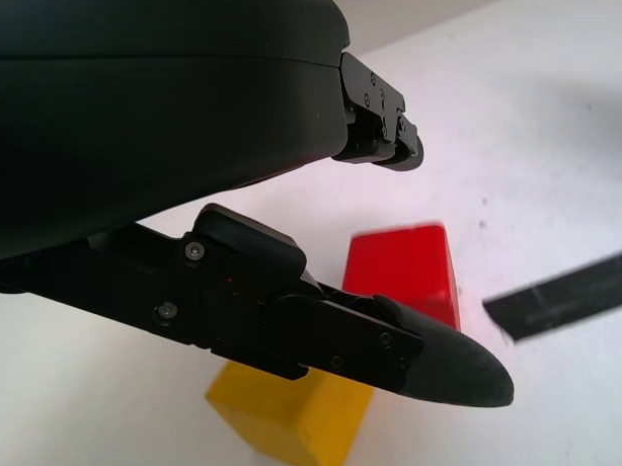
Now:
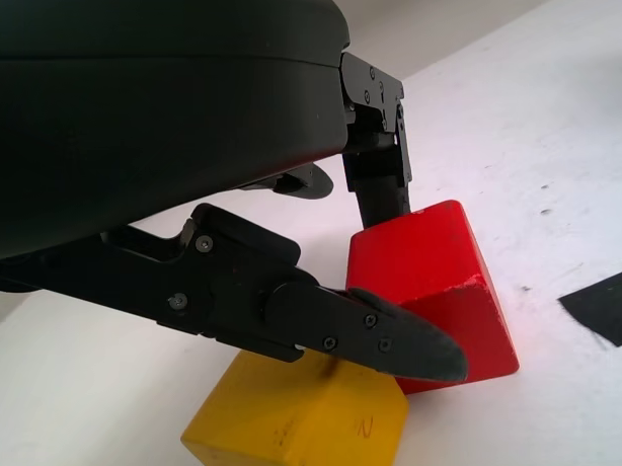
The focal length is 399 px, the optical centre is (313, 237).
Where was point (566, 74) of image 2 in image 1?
[516, 88]
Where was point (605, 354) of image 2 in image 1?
[506, 347]
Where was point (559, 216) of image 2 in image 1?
[492, 230]
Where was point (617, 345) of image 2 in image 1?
[515, 341]
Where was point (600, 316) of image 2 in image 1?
[508, 318]
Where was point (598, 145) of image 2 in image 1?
[529, 168]
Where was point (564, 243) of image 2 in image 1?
[492, 254]
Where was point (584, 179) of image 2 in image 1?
[514, 199]
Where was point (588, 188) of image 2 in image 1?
[516, 208]
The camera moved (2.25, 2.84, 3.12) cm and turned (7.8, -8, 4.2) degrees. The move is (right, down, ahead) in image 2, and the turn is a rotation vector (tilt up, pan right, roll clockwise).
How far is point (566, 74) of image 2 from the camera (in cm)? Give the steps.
Match in image 1: (516, 88)
Lens distortion: small
With the camera's turn undone = (516, 88) rotated by (-7.8, 8, -4.2) degrees = (570, 121)
Parallax in y = 121 - 74 = 47 px
Pixels from centre = 121 - 237 = -116 px
Depth = (focal length * move down - pixels from centre * move ahead) / parallax = (399 * 2.84 - (-116) * 3.12) / 47 = (1133.16 - (-361.92)) / 47 = 1495.08 / 47 = 31.8 cm
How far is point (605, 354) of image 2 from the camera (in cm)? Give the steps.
Match in image 1: (506, 347)
Lens distortion: small
With the camera's turn undone = (506, 347) rotated by (-7.8, 8, -4.2) degrees = (603, 402)
Parallax in y = 402 - 354 = 48 px
Pixels from centre = 402 - 237 = 165 px
Depth = (focal length * move down - pixels from centre * move ahead) / parallax = (399 * 2.84 - 165 * 3.12) / 48 = (1133.16 - 514.8) / 48 = 618.36 / 48 = 12.9 cm
